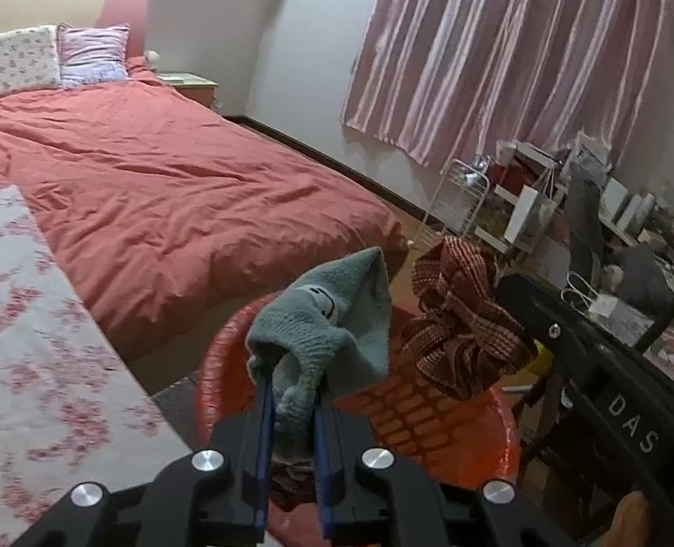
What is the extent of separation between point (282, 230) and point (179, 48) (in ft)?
7.064

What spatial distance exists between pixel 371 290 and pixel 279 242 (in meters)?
0.760

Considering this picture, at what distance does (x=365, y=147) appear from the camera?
260.0 centimetres

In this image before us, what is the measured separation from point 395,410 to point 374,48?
2.442 m

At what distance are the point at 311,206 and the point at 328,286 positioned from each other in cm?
97.2

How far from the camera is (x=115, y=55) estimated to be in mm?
1725

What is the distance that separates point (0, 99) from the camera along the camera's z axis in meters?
1.198

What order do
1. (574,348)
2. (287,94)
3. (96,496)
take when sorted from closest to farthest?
(96,496) → (574,348) → (287,94)

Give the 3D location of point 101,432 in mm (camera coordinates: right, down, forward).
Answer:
(-139, 95, 190)

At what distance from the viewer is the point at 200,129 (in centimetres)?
139.9

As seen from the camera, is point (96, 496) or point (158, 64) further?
point (158, 64)

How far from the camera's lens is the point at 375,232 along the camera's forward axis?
3.912 feet

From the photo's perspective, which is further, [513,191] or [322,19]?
[322,19]

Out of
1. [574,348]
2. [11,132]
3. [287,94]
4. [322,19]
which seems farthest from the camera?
[287,94]

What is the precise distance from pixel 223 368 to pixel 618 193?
196.6 cm

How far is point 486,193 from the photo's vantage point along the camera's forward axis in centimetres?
181.9

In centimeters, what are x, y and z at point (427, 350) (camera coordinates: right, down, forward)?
(4.5, 3.7, 18.8)

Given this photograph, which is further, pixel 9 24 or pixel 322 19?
pixel 322 19

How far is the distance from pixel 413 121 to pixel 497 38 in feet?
2.513

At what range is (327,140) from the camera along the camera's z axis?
108.55 inches

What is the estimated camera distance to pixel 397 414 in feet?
1.449

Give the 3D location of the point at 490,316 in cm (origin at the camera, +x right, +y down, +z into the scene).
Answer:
(6.8, 1.8, 16.3)

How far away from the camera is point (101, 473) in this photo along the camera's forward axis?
17.0 cm
